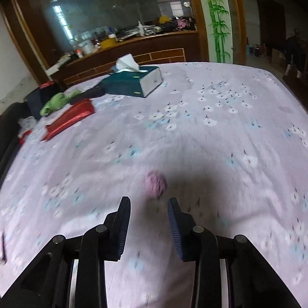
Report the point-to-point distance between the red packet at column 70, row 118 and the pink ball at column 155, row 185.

30.6 centimetres

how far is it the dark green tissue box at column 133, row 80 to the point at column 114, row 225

31.0 centimetres

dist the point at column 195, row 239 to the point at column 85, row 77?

116.5 centimetres

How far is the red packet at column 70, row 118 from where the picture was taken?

33.4 centimetres

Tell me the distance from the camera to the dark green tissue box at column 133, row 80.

30.4 centimetres

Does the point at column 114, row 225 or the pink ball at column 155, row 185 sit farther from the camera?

the pink ball at column 155, row 185

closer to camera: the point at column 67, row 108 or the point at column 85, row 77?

the point at column 67, row 108

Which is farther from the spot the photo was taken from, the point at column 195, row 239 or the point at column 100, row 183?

the point at column 100, row 183

